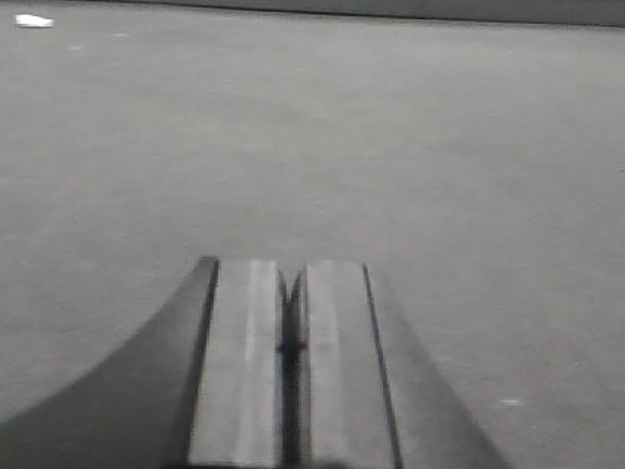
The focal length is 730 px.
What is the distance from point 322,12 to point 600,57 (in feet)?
1.13

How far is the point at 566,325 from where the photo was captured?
0.37 m

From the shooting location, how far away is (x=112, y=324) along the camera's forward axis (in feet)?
1.12

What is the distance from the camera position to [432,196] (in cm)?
49.5

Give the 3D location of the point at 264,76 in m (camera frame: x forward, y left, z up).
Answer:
(0.700, 0.046, 0.153)

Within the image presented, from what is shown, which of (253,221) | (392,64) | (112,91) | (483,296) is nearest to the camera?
(483,296)

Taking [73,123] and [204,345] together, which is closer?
[204,345]

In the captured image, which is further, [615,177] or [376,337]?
[615,177]

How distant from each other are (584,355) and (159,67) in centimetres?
49.1

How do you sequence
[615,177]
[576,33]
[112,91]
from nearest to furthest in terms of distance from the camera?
1. [615,177]
2. [112,91]
3. [576,33]

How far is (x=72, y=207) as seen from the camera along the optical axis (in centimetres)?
44.0

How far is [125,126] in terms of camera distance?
56.2 centimetres

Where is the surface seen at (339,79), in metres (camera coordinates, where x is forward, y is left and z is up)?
(0.708, -0.026, 0.151)

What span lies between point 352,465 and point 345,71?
2.225ft

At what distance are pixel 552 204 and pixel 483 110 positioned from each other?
18.2 centimetres

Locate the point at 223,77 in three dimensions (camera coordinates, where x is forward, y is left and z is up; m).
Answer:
(0.686, 0.085, 0.149)

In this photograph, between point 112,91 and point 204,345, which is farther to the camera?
point 112,91

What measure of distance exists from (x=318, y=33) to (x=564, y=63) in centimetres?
27.9

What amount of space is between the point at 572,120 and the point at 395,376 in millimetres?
605

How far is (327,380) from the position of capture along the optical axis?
9.2 cm

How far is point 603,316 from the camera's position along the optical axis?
0.39 m

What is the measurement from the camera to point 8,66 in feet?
2.21

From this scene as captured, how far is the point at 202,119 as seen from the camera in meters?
0.59
